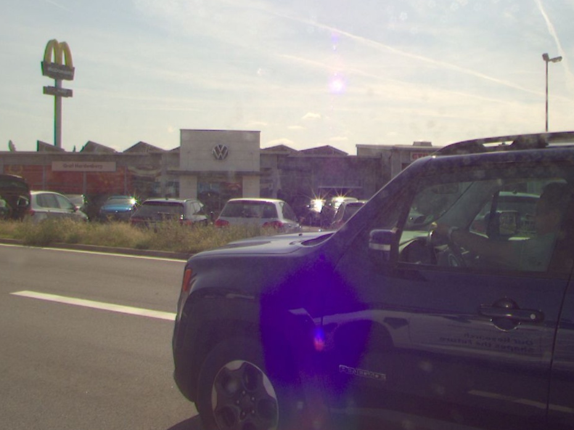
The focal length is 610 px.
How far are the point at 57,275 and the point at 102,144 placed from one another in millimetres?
28370

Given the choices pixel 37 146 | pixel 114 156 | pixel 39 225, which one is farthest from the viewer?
pixel 37 146

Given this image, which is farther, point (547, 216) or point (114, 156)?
point (114, 156)

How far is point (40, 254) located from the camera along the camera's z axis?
12338 millimetres

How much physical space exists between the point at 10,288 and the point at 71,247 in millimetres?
4807

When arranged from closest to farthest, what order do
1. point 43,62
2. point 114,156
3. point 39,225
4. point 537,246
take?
point 537,246
point 39,225
point 114,156
point 43,62

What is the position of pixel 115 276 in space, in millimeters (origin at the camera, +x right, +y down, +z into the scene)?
(-2608, 888, 9538)

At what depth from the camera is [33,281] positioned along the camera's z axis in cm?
910

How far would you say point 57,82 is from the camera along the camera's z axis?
52224 millimetres

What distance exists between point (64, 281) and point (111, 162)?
1130 inches

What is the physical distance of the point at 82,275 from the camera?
31.8 ft

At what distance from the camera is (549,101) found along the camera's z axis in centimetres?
3671

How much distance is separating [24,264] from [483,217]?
30.3ft

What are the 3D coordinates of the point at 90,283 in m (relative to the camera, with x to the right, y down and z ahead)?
(-2.82, 0.93, 9.01)

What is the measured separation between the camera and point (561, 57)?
3642 cm

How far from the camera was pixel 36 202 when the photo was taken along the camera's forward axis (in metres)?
18.7

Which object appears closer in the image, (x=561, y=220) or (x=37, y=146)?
(x=561, y=220)

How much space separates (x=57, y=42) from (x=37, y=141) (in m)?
18.3

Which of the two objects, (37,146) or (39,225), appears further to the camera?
(37,146)

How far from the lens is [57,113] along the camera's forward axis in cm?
5230

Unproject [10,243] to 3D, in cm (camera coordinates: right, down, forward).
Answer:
(-629, 60, 1435)

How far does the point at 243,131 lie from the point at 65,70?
2587cm

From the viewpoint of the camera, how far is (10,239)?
1474 centimetres
